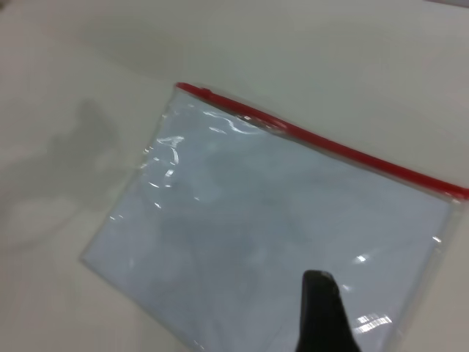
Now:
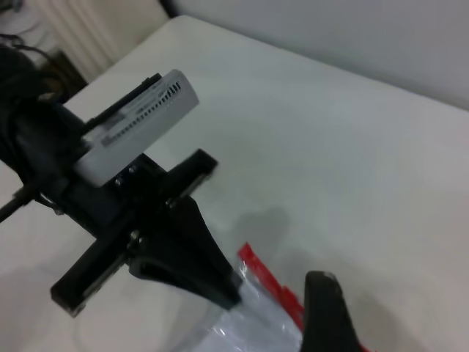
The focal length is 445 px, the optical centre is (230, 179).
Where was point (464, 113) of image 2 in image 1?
out of view
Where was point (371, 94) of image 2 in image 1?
out of view
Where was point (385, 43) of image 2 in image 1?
out of view
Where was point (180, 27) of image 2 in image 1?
out of view
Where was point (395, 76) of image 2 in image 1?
out of view
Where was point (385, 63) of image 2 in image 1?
out of view
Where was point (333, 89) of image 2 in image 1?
out of view
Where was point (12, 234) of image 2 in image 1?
out of view
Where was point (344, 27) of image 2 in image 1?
out of view
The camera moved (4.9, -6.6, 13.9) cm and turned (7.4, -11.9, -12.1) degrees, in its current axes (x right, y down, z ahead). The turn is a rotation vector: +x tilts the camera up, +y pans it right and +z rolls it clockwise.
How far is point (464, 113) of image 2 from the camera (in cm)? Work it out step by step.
In image 1: out of view, so can't triangulate
Depth ≈ 37.8 cm
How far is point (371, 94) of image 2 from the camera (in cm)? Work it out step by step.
In image 1: out of view, so can't triangulate
Depth ≈ 43.6 cm
